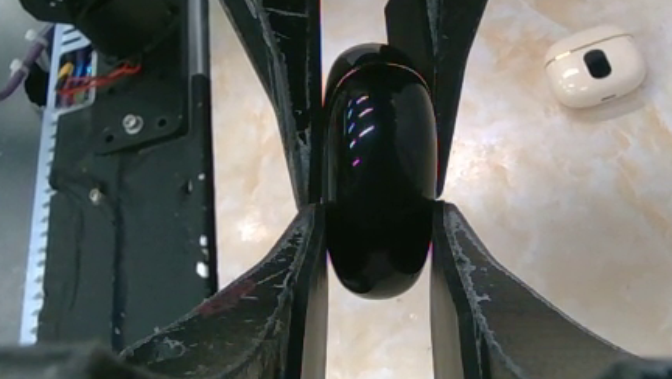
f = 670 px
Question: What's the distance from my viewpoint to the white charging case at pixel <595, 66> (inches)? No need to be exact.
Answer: Depth: 14 inches.

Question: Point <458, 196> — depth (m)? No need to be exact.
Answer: Depth: 0.39 metres.

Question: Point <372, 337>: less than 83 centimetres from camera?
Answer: yes

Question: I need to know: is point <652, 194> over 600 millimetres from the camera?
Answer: no

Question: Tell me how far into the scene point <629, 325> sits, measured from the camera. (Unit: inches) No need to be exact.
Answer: Somewhere near 13 inches.

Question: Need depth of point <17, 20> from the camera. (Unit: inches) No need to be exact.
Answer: 23 inches or so.

